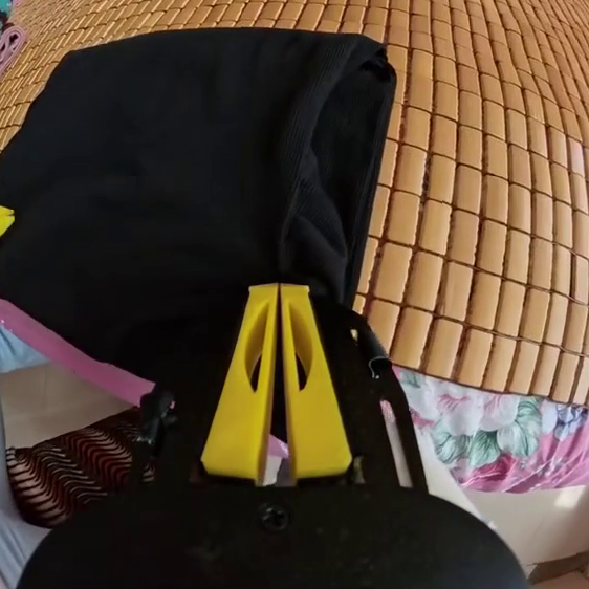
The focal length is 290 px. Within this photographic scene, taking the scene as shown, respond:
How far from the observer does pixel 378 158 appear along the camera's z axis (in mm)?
169

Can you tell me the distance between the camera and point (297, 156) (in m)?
0.155

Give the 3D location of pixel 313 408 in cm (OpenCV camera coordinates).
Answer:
(0.5, 2.9, 7.1)

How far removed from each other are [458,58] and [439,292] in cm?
20.8

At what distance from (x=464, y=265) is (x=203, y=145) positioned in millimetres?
184

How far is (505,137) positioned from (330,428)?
0.238 m

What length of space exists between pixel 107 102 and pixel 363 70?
20.7cm

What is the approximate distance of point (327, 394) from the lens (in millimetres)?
75

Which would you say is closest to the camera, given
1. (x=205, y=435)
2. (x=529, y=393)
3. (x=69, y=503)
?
(x=205, y=435)

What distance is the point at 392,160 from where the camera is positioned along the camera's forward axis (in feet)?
0.572

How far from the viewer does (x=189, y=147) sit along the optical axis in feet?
0.560

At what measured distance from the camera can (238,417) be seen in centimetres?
6.8

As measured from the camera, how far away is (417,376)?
16.6 cm

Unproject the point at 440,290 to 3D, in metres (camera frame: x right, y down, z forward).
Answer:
(0.089, -0.002, 0.167)

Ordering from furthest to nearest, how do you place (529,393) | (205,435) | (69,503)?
(69,503), (529,393), (205,435)

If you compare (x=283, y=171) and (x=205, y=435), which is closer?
(x=205, y=435)

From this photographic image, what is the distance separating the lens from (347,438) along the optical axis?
0.064m

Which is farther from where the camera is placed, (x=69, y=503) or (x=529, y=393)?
(x=69, y=503)

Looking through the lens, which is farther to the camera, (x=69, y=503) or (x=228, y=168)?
(x=69, y=503)

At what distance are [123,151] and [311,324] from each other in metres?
0.192

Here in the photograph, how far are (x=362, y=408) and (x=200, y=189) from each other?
15.4 cm

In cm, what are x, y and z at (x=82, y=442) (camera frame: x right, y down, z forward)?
(-30.2, 21.8, 32.3)

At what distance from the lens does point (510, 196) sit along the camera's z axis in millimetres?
166
